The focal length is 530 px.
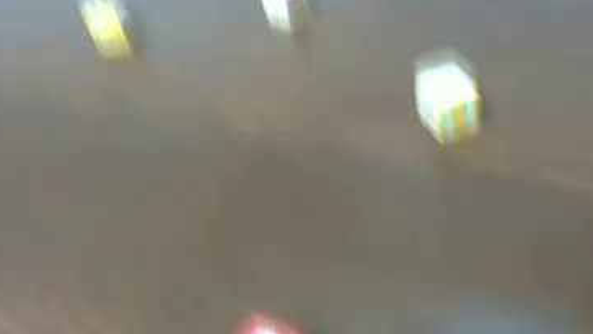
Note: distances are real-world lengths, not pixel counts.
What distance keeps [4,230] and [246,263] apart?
0.17 metres

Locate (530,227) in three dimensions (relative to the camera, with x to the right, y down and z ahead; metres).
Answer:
(0.128, 0.033, 0.277)

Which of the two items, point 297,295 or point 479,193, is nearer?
point 297,295

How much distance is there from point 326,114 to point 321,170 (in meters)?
0.06

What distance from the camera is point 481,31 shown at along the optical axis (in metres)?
0.43

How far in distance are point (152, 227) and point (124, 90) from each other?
6.48 inches

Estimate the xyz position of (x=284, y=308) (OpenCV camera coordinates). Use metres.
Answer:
(-0.006, 0.073, 0.270)

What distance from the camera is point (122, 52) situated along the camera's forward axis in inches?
19.57

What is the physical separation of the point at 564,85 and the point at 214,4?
13.34 inches

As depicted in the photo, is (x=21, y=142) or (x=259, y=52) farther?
(x=259, y=52)

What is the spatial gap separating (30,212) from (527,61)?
365 mm

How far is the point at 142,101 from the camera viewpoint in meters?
0.43

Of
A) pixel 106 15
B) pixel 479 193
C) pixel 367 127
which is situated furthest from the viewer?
pixel 106 15

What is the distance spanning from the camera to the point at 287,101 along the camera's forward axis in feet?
1.31

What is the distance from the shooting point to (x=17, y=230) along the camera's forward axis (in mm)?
350

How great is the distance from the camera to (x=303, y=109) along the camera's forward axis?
39.1 cm

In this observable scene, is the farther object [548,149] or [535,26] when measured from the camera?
[535,26]

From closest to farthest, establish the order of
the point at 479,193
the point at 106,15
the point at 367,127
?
1. the point at 479,193
2. the point at 367,127
3. the point at 106,15

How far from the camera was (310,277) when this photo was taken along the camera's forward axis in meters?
0.28

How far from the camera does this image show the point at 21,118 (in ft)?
1.46

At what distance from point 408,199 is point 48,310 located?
0.21 metres

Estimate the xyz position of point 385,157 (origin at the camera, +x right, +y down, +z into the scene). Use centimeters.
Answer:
(5.8, -0.6, 33.9)

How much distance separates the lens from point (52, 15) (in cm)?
58.4
